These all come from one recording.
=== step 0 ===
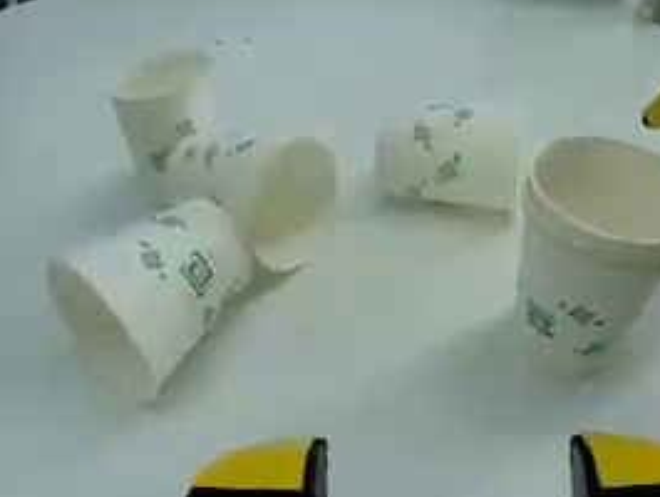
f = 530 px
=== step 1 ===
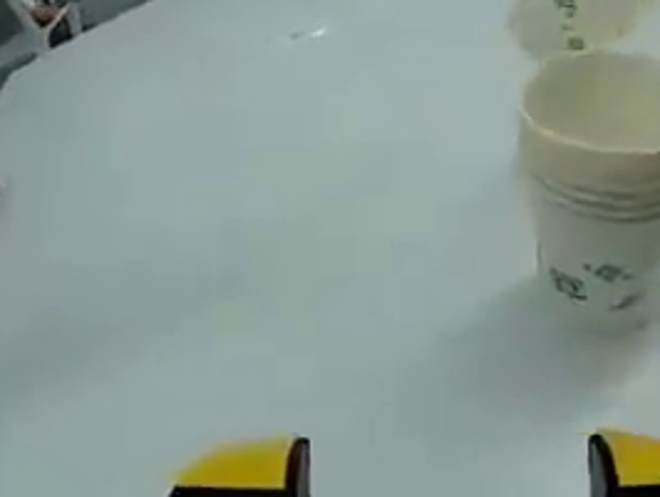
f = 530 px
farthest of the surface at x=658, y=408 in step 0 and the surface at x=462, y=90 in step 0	the surface at x=462, y=90 in step 0
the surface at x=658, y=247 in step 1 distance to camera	17 centimetres
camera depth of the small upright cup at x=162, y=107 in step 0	29 centimetres
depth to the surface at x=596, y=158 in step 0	20 centimetres
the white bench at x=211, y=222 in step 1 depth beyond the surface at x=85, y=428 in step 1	9 centimetres
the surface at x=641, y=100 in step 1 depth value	18 centimetres
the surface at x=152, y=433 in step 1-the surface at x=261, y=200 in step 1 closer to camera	the surface at x=152, y=433 in step 1
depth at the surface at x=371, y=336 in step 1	26 centimetres
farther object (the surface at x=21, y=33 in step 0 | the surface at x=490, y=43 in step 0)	the surface at x=21, y=33 in step 0
